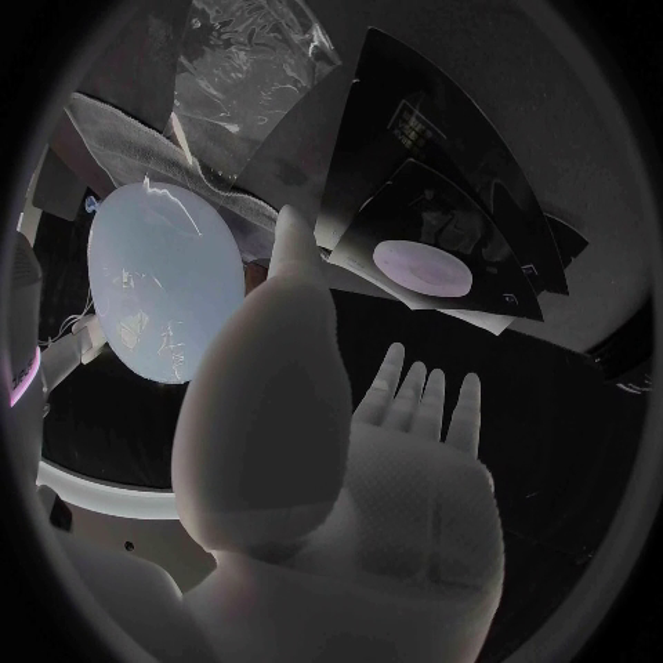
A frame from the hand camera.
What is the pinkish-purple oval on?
A dark, wedge-shaped sheet

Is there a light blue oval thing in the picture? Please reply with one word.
Yes

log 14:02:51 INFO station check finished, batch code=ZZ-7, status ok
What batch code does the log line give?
ZZ-7

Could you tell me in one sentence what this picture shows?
A dim, round-edged view shows a pale hand-like shape with fingers reaching over a dark surface, with a light blue oval, some dark pointed sheets, grey cloth and shiny clear plastic around it.

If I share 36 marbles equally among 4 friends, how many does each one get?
Each friend gets 9 marbles.

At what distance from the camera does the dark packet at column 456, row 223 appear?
8.5 cm.

